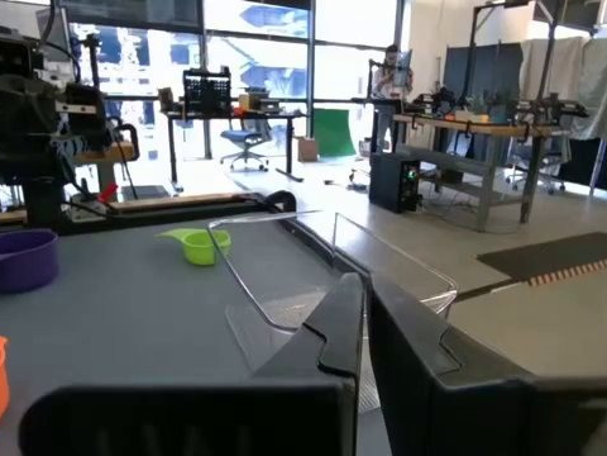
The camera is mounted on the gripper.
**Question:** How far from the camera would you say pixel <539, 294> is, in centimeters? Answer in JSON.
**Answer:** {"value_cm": 229.1}

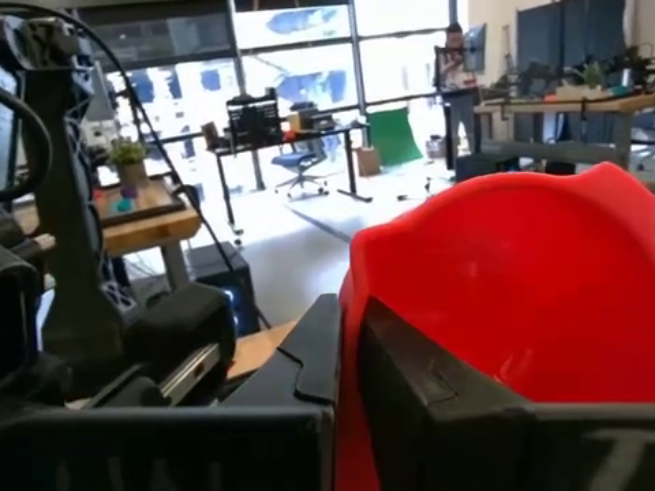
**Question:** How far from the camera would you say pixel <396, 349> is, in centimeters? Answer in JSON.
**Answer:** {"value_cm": 7.7}

